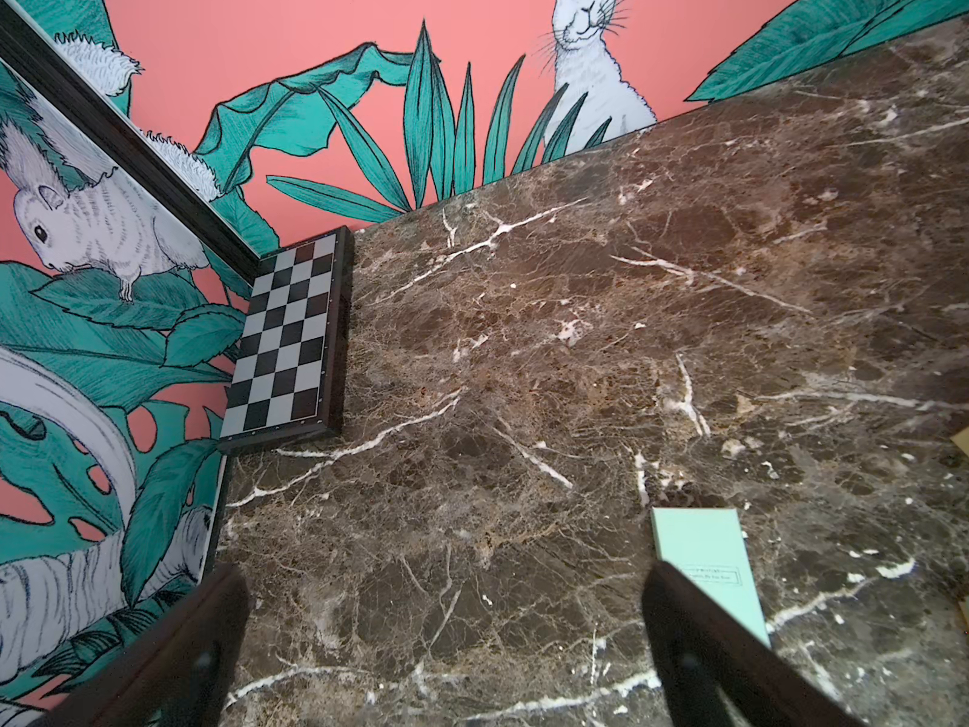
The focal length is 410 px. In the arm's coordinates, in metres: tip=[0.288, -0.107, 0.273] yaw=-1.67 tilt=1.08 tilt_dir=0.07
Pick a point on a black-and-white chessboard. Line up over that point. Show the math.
Black-and-white chessboard: pixel (283, 395)
Going straight down, the gripper lands at: (549, 622)
Offset right in the image ≈ -0.263 m
Offset up in the image ≈ 0.209 m
Image right, in the arm's axes = (cos(yaw), sin(yaw)) = (cos(-1.67), sin(-1.67)) = (-0.099, -0.995)
Image up, in the arm's axes = (-sin(yaw), cos(yaw)) = (0.995, -0.099)
Move = offset right × image right + offset up × image up = -0.263 × (-0.099, -0.995) + 0.209 × (0.995, -0.099) = (0.234, 0.241) m
New position = tip + move = (0.288, -0.107) + (0.234, 0.241) = (0.522, 0.134) m
Distance to move = √(0.234² + 0.241²) = 0.336 m
Lined up before moving (within 0.02 m)? 0.336 ≥ 0.02, so no
